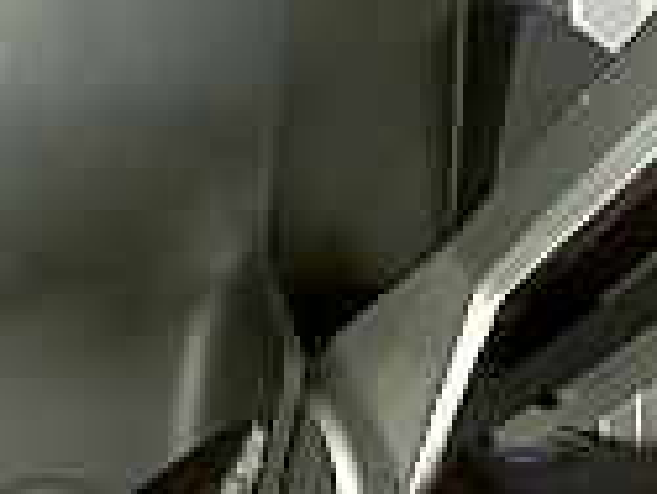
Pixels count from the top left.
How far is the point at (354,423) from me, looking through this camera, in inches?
~8.3 in
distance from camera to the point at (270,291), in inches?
~9.3 in
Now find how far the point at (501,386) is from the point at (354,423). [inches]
~2.6 in
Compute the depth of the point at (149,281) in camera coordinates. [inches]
~8.6 in
